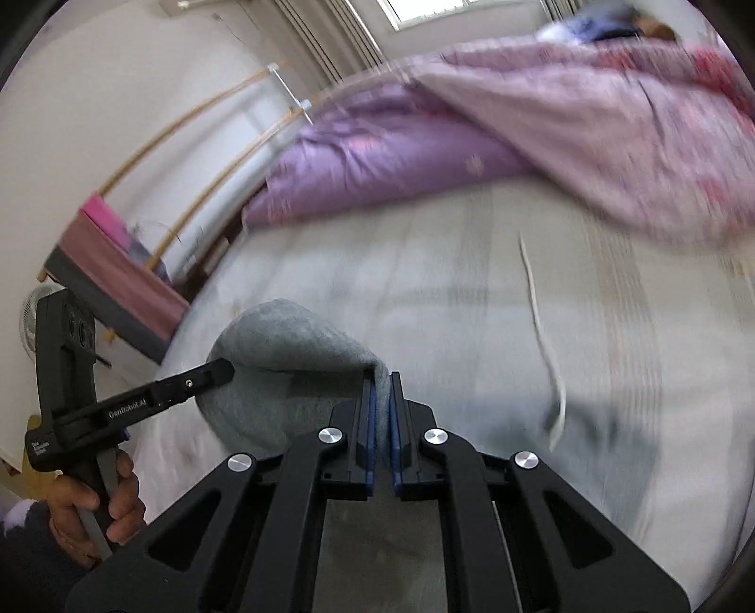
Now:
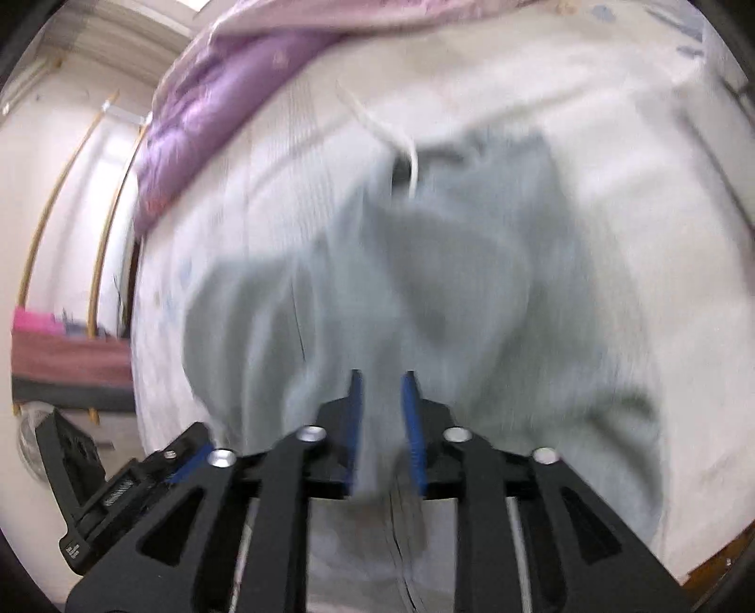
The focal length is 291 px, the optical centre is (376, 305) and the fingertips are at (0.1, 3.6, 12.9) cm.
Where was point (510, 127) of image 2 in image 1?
[644, 415]
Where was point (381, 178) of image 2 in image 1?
[532, 415]
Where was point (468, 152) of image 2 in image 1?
[604, 434]
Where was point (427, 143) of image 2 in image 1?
[578, 400]
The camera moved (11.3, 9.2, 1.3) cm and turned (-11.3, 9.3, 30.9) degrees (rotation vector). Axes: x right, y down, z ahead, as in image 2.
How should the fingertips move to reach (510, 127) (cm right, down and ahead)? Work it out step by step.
Same point in image 1: (644, 415)
Lens distortion: too large to triangulate
Estimated depth ≈ 21.6 cm
Right of the camera ≈ 12.8 cm
Down from the camera ≈ -17.0 cm
From the fingertips = (right, down, depth) - fingertips = (12.8, -17.0, 21.6) - (0.1, 3.6, 12.9) = (12.7, -20.6, 8.7) cm
If I closed now, would that point be between the fingertips? no
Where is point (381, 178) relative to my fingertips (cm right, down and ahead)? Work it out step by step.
Same point in image 1: (532, 415)
Lens distortion: too large to triangulate
Estimated depth ≈ 24.3 cm
Right of the camera ≈ 0.4 cm
Down from the camera ≈ -11.4 cm
From the fingertips = (right, down, depth) - fingertips = (0.4, -11.4, 24.3) - (0.1, 3.6, 12.9) = (0.3, -15.0, 11.4) cm
If I closed now, would that point be between the fingertips? no
